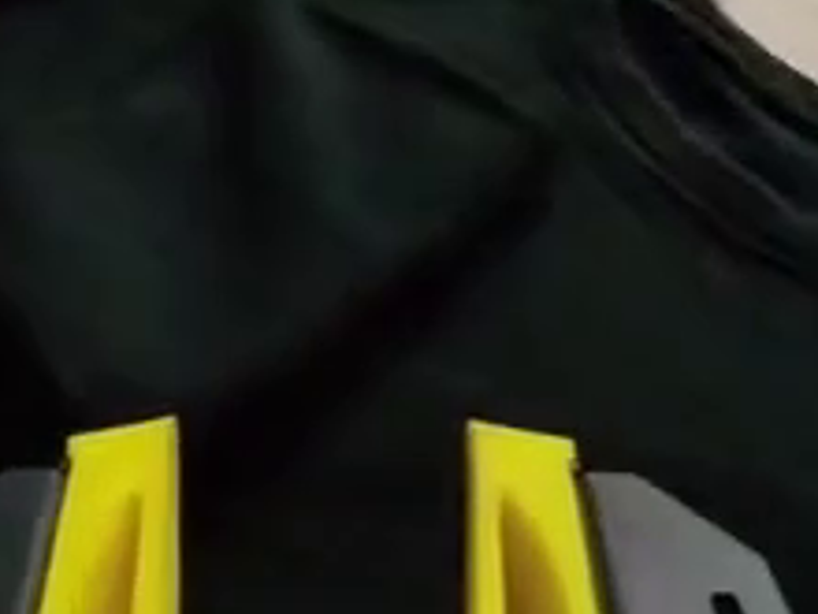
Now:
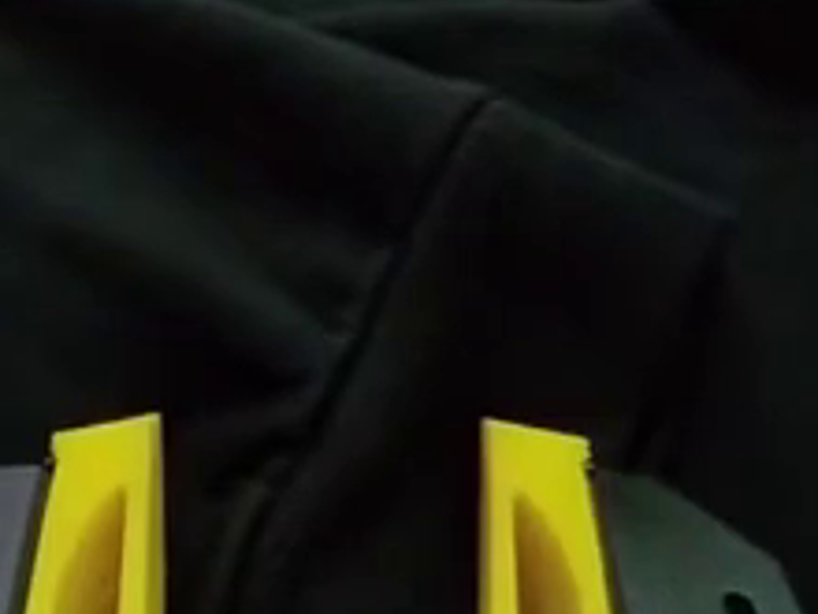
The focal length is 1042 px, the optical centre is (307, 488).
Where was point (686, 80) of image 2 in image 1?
out of view
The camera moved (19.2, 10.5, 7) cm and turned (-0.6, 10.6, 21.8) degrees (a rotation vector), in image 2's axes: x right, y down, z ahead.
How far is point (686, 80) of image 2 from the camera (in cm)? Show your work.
Match in image 1: out of view, so can't triangulate
Depth by eye: about 36.6 cm
